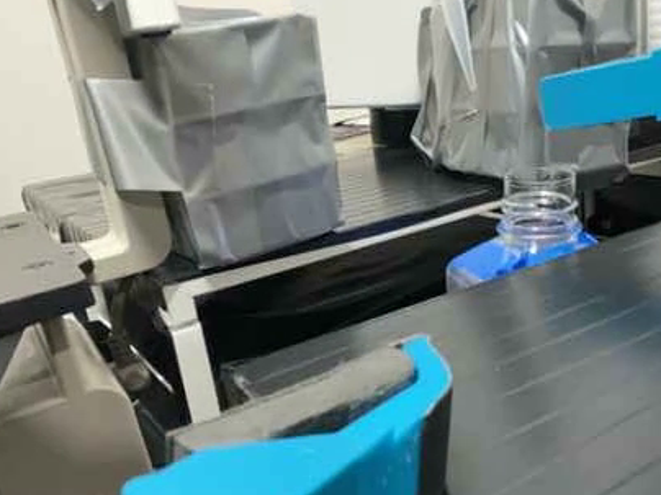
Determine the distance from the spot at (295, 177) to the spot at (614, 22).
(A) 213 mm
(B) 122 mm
(A) 213 mm
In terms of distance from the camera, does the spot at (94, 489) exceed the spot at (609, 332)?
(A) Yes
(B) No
(A) Yes
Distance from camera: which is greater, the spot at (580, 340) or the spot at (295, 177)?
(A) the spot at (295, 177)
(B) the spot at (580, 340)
(A) the spot at (295, 177)
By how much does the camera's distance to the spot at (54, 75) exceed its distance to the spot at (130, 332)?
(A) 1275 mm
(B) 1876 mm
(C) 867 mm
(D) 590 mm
(D) 590 mm
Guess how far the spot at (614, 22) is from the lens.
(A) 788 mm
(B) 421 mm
(B) 421 mm
